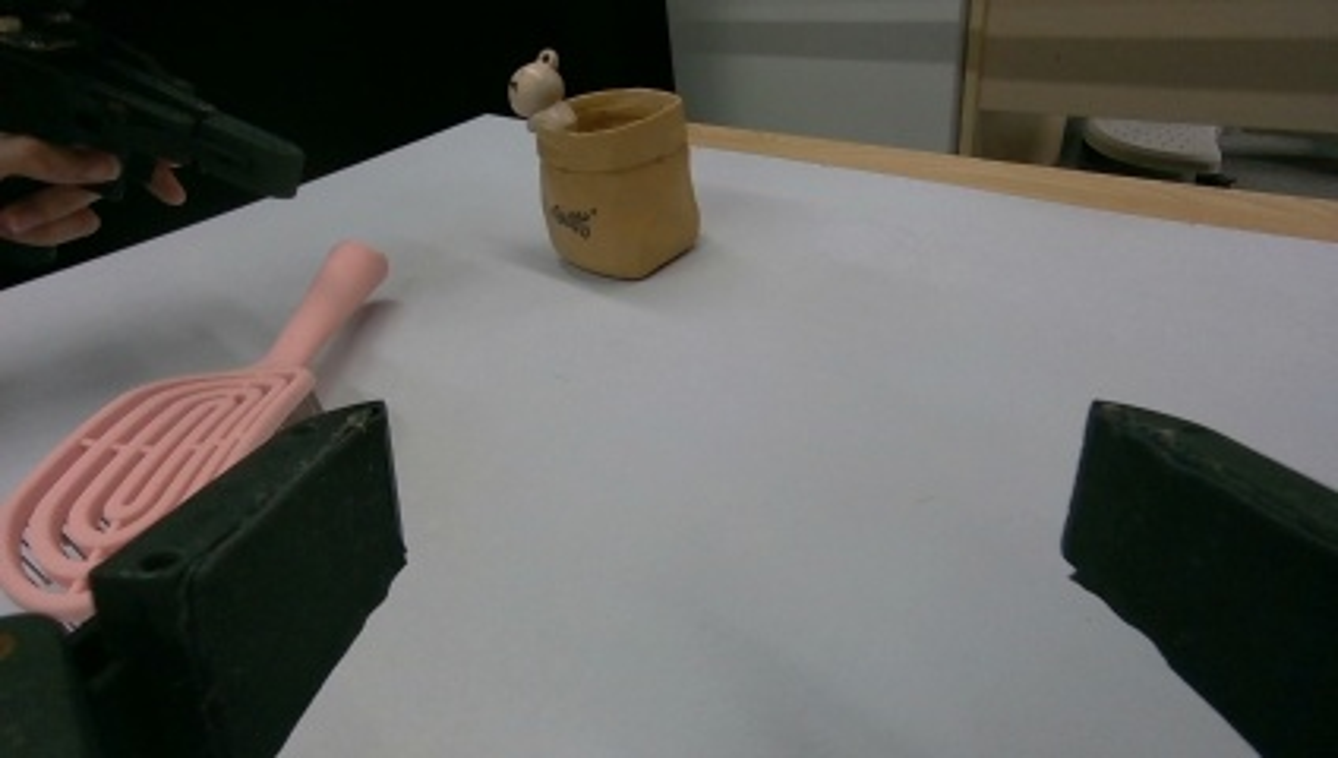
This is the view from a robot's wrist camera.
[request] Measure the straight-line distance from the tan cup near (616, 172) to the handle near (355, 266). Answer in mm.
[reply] 144 mm or so.
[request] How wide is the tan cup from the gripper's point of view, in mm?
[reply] Approximately 72 mm.
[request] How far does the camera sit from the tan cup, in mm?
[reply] Roughly 317 mm from the viewpoint.
